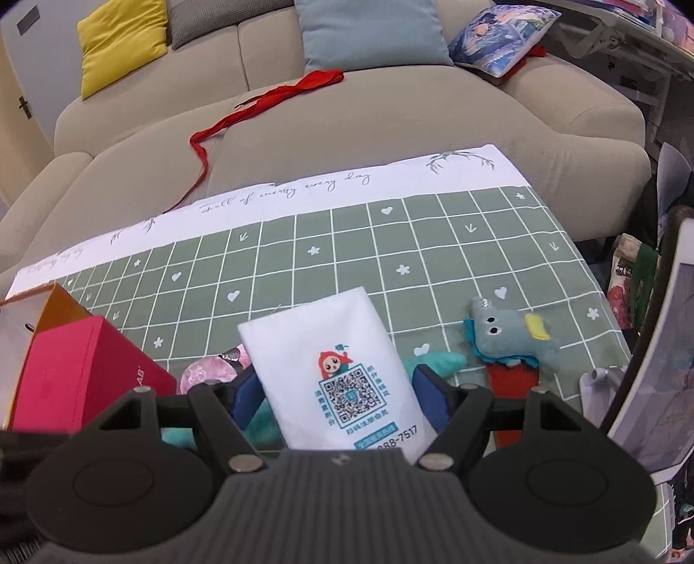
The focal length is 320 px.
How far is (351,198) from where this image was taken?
0.414 m

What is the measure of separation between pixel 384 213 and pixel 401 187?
0.186ft

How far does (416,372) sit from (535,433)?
71mm

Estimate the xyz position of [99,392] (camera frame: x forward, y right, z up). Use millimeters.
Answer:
(175, -171, -70)

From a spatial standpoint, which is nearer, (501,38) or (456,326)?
(456,326)

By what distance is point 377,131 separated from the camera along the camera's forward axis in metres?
0.522

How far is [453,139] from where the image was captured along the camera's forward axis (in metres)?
0.487

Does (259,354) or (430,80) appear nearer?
(259,354)

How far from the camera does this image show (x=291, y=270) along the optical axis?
1.157 ft

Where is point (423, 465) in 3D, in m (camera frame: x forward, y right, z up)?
(0.062, 0.018, -0.037)

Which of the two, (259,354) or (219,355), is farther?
(219,355)

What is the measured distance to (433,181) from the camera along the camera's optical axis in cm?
41.1

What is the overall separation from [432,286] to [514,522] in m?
0.279

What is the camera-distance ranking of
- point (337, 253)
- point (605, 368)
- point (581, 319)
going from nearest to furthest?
point (605, 368) → point (581, 319) → point (337, 253)

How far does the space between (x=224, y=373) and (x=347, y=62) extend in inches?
33.49

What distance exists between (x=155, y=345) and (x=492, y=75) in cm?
91.6

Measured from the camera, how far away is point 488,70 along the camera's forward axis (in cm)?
63.7

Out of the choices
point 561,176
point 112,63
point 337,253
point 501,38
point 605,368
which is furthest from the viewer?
point 112,63

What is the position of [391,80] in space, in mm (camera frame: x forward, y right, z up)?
(658, 121, 511)

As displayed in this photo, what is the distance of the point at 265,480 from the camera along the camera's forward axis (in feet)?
0.180

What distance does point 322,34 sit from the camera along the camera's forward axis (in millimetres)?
700

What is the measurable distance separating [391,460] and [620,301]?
775mm

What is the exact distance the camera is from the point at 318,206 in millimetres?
415
